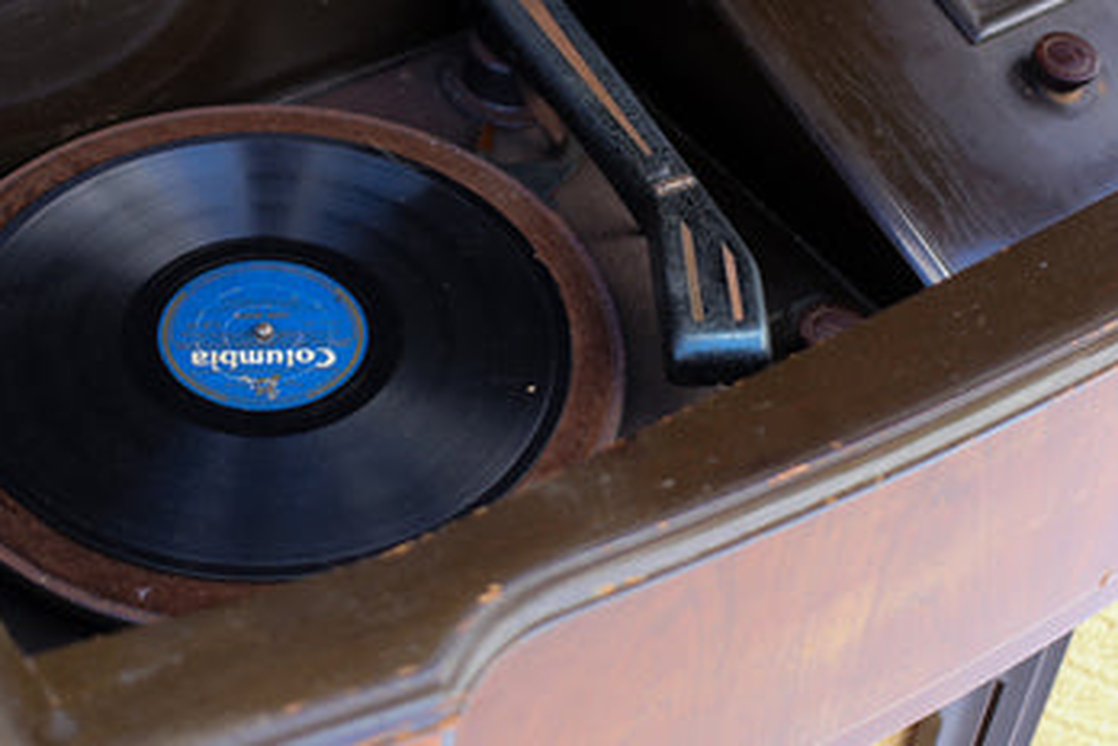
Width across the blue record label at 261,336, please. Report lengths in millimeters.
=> 82mm
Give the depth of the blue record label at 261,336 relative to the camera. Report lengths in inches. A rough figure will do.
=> 48in
